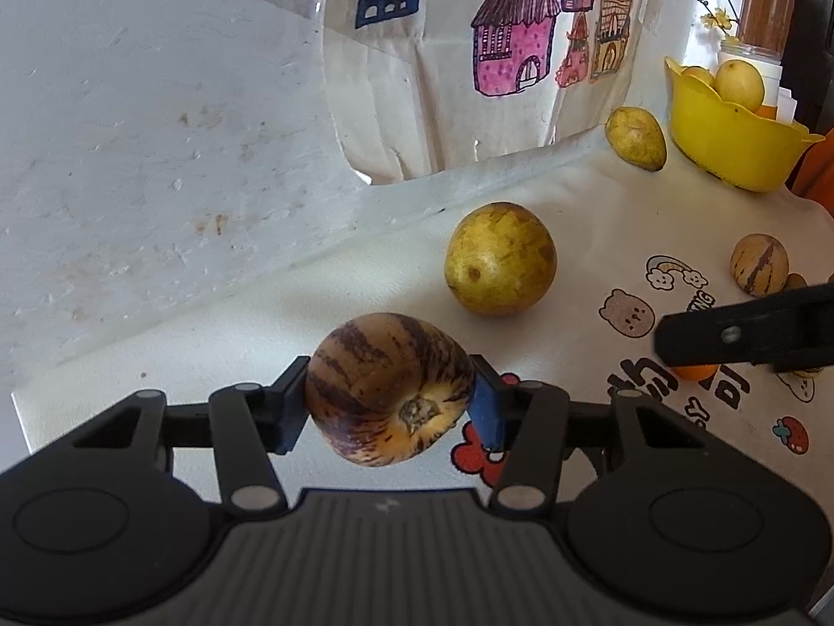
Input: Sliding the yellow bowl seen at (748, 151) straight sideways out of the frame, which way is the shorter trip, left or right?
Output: right
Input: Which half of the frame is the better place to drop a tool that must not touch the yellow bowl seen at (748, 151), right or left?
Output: left
